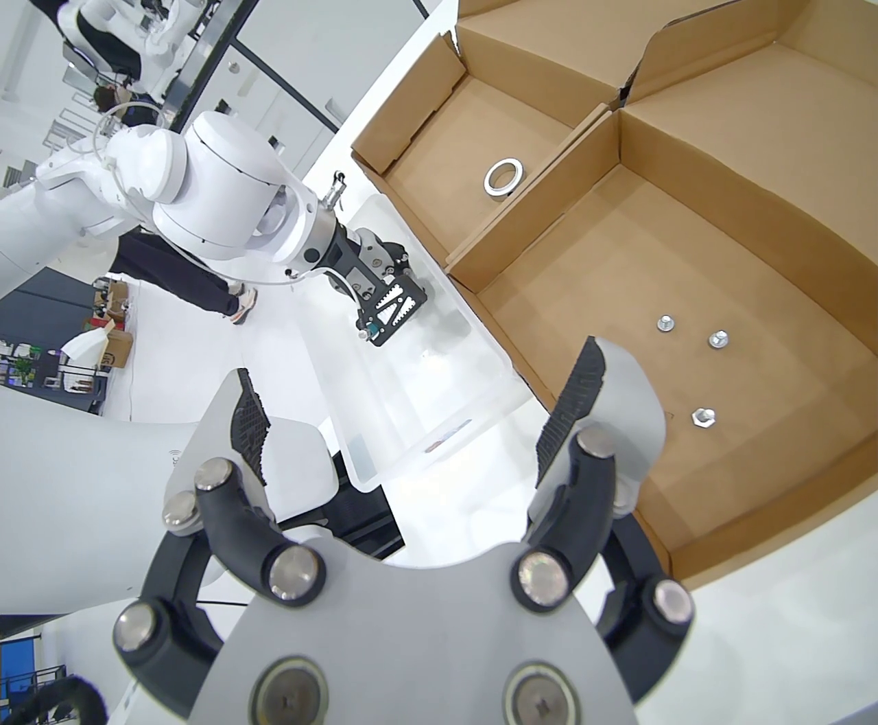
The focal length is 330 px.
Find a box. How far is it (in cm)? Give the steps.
Location: (120, 343)
Edges: (113, 367), (122, 331)
Span in pixels = sqrt((122 - 113)^2 + (367 - 331)^2) = 37 px
Physical span ≈ 42.8 cm
Distance from the camera = focal length * physical span / span in pixels = 330 * 42.8 / 37 = 381.7 cm
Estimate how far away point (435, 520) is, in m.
0.372
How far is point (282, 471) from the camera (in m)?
0.467
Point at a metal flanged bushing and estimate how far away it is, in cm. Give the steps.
Location: (507, 165)
Edges: (487, 193), (520, 160)
Span in pixels = sqrt((520 - 487)^2 + (193 - 160)^2) = 47 px
Physical span ≈ 5.4 cm
Distance from the camera = focal length * physical span / span in pixels = 330 * 5.4 / 47 = 37.9 cm
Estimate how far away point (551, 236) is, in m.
0.357
